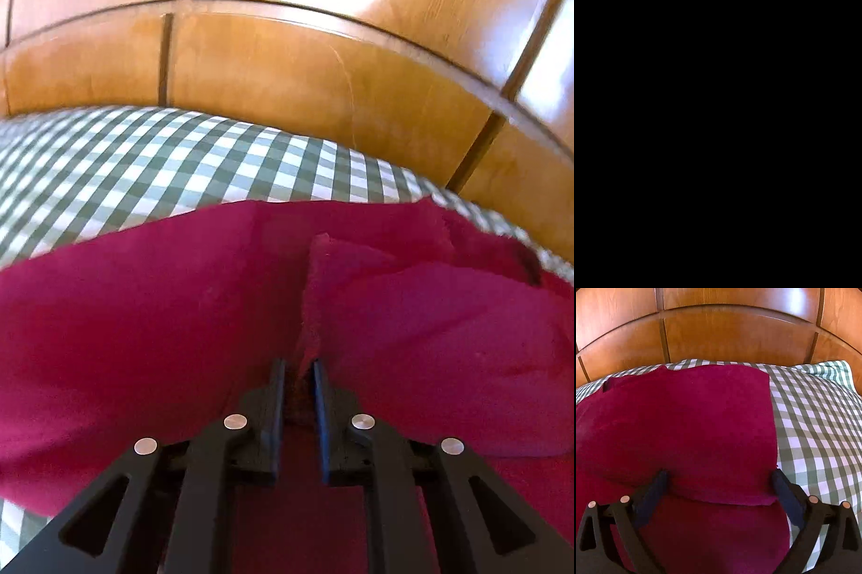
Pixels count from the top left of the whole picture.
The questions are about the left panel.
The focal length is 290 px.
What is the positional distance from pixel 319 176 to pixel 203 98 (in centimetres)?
16.6

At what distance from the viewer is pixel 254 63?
227 mm

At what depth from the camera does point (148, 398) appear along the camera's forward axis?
103mm

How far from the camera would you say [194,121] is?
25.4cm

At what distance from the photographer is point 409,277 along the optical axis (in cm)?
14.4

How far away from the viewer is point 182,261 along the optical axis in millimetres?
138

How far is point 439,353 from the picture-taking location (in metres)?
0.128

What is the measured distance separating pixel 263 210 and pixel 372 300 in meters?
0.081

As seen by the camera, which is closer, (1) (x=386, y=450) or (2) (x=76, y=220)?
(1) (x=386, y=450)

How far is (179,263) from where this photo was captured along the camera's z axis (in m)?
0.138

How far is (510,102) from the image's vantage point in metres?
0.192

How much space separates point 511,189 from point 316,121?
250mm

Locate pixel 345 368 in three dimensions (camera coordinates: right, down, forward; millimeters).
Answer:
(26, 35, 121)

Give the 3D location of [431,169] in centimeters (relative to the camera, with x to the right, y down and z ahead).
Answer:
(16.0, -13.4, 27.9)

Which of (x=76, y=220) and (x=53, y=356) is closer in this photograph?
(x=53, y=356)

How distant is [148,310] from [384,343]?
0.110m
